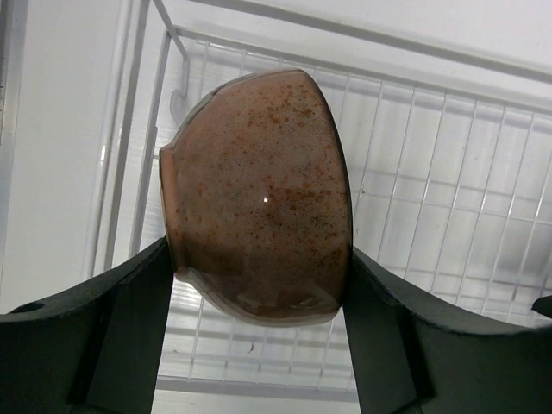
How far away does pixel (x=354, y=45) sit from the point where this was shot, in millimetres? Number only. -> 292
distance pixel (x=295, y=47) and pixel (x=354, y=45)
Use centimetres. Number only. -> 5.2
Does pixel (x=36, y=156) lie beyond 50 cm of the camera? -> Nope
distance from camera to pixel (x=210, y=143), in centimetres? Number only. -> 12.1
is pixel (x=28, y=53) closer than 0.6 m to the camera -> Yep
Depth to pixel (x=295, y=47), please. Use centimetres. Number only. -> 28.6
